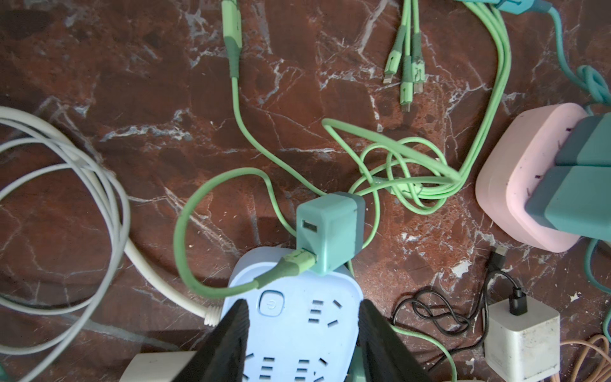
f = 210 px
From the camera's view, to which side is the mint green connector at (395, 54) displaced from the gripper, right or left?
right

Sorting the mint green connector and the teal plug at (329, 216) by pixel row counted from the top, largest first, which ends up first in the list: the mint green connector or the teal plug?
the teal plug

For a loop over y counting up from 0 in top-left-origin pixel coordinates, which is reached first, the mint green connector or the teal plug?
the mint green connector

